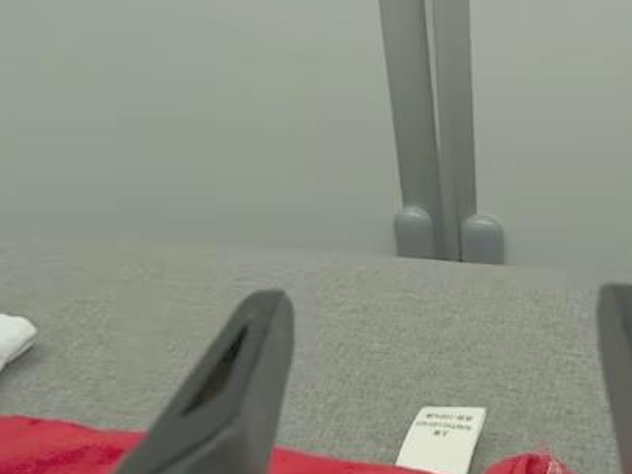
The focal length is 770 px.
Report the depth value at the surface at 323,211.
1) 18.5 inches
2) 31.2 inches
2)

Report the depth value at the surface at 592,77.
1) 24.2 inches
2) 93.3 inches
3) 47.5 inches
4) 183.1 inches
1)

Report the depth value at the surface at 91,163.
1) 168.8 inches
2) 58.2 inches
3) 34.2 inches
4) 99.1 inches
3)

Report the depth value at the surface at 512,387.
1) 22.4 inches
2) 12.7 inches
2)

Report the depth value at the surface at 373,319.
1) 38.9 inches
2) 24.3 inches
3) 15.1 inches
3)

